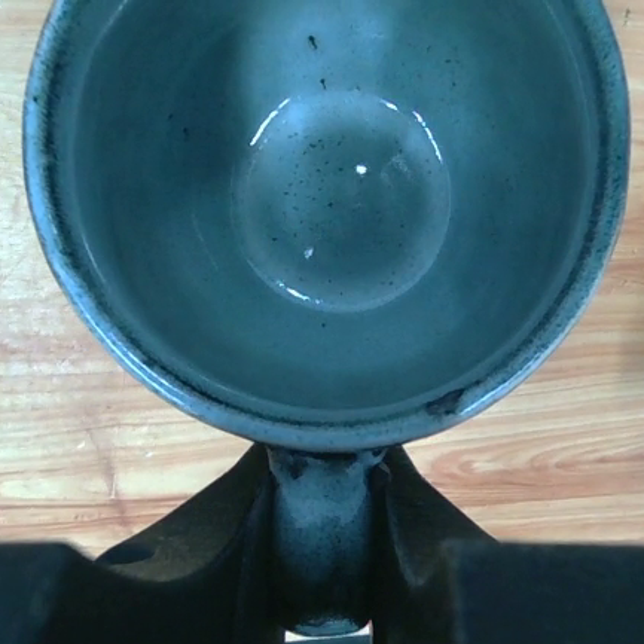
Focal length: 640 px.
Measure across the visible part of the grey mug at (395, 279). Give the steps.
Actual size ≈ 7.3 cm
Endpoints: (58, 279), (597, 279)
Size in pixels = 597 - 58 = 539 px
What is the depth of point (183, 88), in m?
0.103
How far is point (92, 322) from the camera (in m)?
0.087
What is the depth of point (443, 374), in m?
0.097
